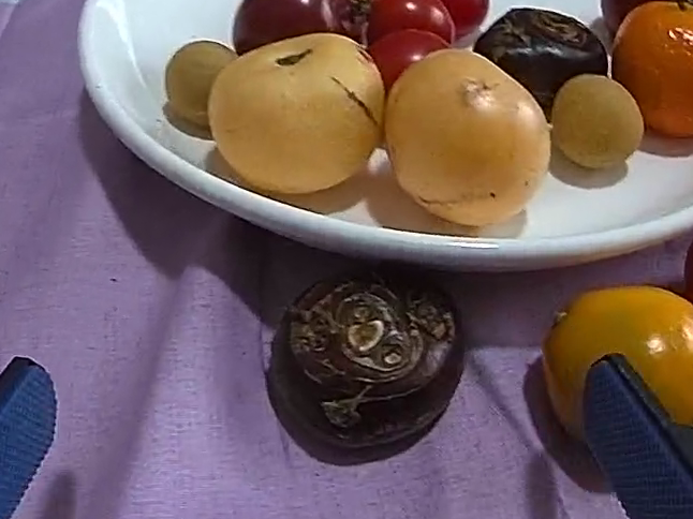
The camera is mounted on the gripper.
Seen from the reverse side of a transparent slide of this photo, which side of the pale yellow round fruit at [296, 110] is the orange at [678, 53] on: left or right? Left.
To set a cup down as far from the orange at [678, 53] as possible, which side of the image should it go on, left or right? Left.
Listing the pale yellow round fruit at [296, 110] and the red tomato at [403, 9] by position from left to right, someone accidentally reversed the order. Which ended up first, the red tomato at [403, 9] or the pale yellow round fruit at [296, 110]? The red tomato.
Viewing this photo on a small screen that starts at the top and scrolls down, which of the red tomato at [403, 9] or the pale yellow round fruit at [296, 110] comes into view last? The pale yellow round fruit.
